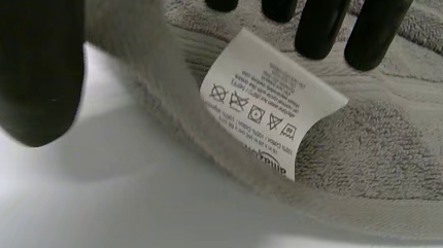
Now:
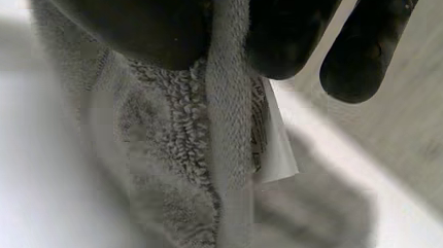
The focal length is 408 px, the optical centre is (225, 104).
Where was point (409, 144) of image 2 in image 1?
out of view
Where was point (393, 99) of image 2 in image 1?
out of view
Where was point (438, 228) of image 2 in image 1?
out of view
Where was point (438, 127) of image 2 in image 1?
out of view
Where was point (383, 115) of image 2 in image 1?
out of view
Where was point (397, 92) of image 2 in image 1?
out of view
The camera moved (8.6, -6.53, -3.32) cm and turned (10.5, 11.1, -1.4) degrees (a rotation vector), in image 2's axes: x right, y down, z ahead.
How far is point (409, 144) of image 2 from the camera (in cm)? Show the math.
Same point in image 1: out of view, so can't triangulate
Depth by eye ≈ 61.8 cm
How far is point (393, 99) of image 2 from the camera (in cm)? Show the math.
Same point in image 1: out of view, so can't triangulate
Depth by eye ≈ 62.6 cm
